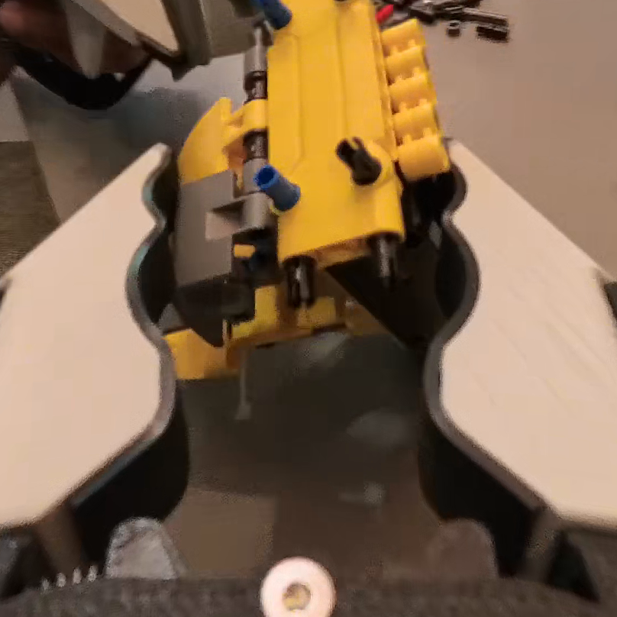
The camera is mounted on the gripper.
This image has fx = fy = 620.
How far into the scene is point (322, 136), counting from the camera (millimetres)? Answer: Approx. 113 mm.
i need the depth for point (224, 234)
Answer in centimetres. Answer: Approx. 12.0 cm.
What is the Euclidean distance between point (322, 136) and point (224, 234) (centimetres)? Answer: Approx. 2.7 cm.
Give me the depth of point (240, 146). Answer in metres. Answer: Approx. 0.128 m.
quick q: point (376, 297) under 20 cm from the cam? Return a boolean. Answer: True
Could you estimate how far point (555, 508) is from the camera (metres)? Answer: Approx. 0.067 m.
